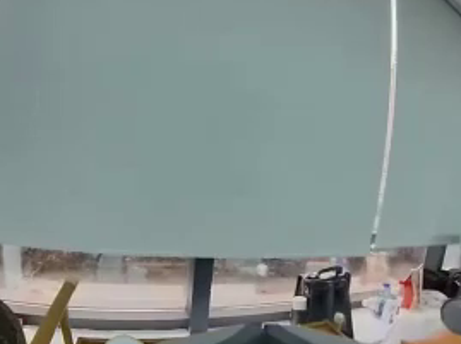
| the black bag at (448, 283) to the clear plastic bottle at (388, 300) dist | 63.0 cm |
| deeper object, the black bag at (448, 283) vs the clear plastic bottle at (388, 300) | the black bag |
